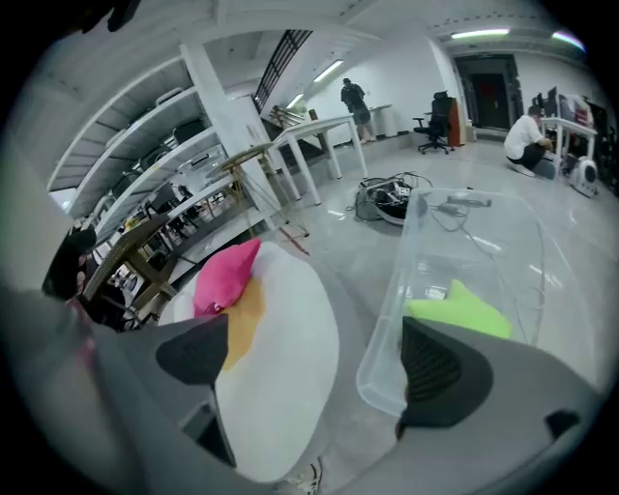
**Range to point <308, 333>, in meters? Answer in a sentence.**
In this image, the depth of point <308, 333> is roughly 0.299 meters.

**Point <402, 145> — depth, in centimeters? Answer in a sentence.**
Point <402, 145> sits 265.8 centimeters from the camera.

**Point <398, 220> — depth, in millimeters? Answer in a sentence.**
Point <398, 220> is at a depth of 728 millimeters.

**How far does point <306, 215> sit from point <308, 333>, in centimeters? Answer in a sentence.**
Point <306, 215> lies at a distance from point <308, 333> of about 123.4 centimeters.

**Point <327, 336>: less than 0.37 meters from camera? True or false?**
True.

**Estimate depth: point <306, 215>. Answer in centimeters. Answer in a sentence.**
The distance from the camera to point <306, 215> is 141.6 centimeters.

